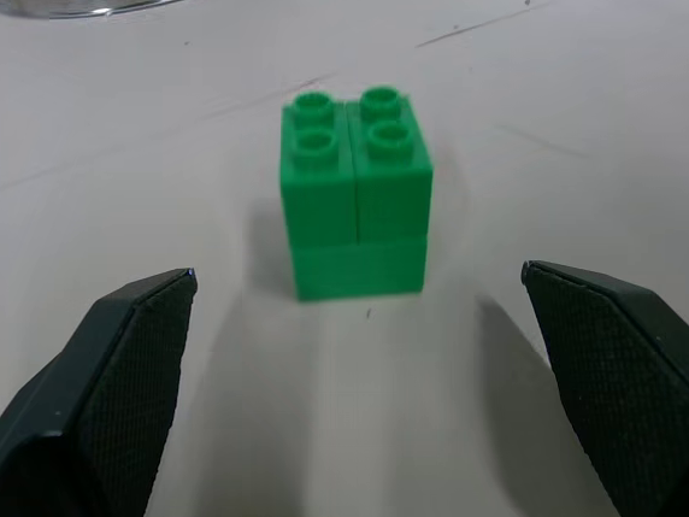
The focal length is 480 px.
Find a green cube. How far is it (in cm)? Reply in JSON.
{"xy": [317, 164], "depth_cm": 9.4}
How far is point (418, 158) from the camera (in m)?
0.094
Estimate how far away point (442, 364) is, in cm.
10.4
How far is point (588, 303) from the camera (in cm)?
7.7
